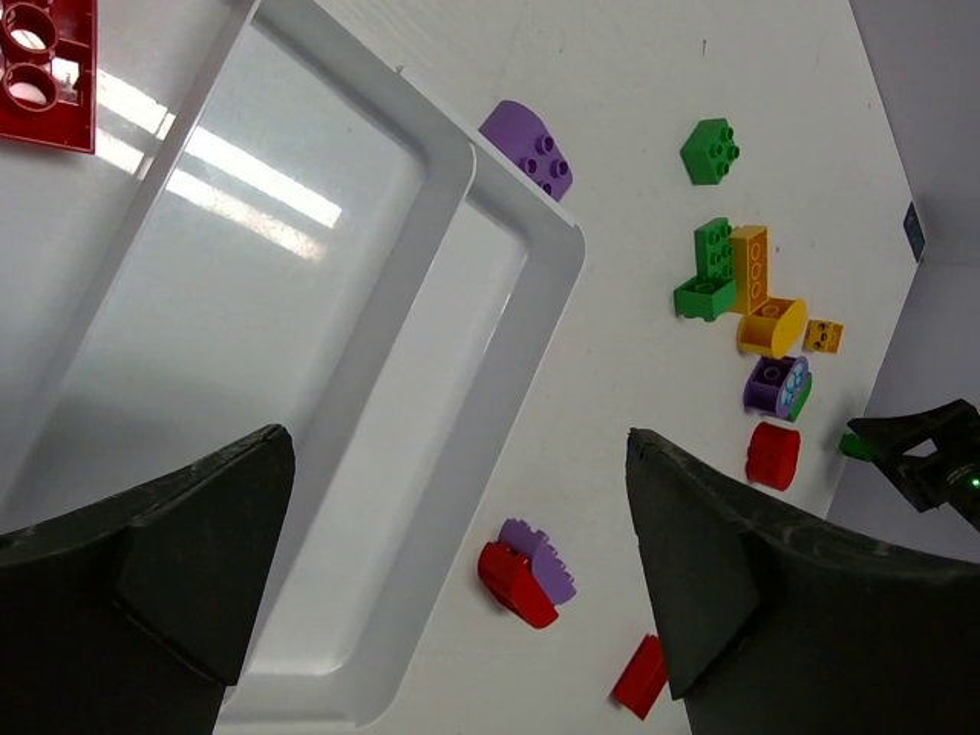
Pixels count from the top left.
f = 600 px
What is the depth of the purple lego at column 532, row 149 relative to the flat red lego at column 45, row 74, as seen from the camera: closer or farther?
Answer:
farther
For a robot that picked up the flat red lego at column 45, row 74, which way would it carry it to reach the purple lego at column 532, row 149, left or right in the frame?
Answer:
right
